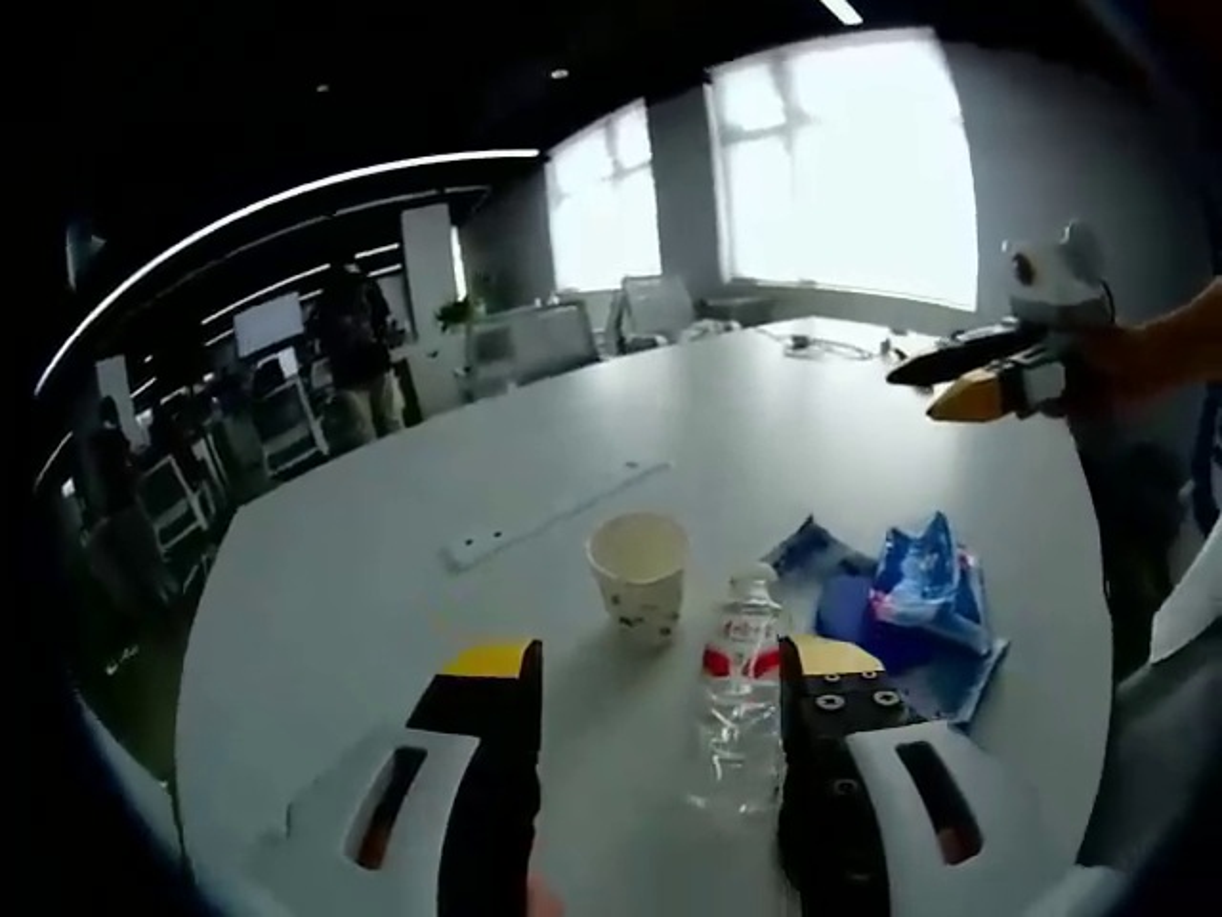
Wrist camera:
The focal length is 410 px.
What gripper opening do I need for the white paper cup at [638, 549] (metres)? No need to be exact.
0.05 metres or so.
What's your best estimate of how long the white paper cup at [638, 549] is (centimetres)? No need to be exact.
Looks like 9 centimetres.
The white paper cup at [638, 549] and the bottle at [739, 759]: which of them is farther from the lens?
The white paper cup is more distant.
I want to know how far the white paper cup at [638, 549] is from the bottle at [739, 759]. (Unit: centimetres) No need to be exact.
~16 centimetres
